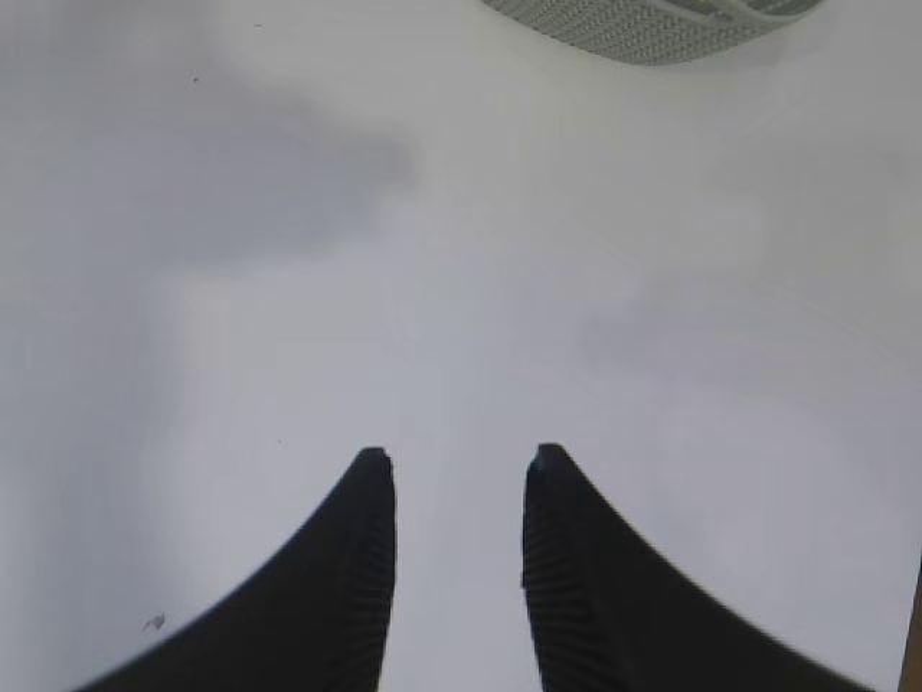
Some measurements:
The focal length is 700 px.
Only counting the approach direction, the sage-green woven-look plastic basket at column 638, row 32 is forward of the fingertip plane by 22 cm.
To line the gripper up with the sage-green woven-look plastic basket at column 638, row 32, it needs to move 8 cm to the right.
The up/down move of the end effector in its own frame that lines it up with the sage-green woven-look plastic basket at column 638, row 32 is 6 cm up.
